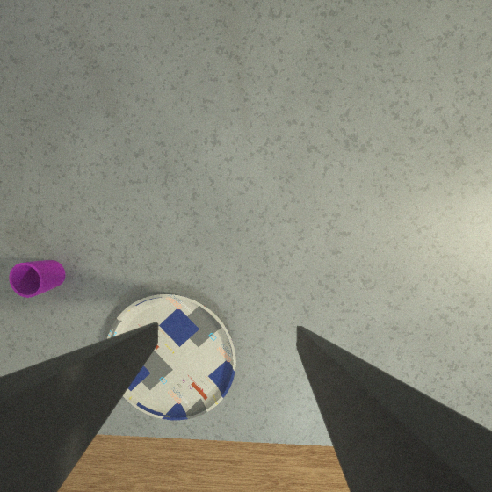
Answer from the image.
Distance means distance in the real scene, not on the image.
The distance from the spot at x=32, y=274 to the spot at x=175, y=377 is 0.178 m.
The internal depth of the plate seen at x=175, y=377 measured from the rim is 0.007 m.
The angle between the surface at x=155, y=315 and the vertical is 90°.
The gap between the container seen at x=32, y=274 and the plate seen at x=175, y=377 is 0.068 m.
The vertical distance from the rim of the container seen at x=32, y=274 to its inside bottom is 0.021 m.
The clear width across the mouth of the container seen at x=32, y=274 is 0.028 m.
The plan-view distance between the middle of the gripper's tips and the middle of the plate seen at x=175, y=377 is 0.099 m.
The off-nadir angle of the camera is 7°.
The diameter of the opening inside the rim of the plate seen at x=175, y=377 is 0.128 m.
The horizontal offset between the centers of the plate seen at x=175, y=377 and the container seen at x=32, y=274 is 0.150 m.
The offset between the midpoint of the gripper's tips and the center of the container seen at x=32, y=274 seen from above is 0.197 m.
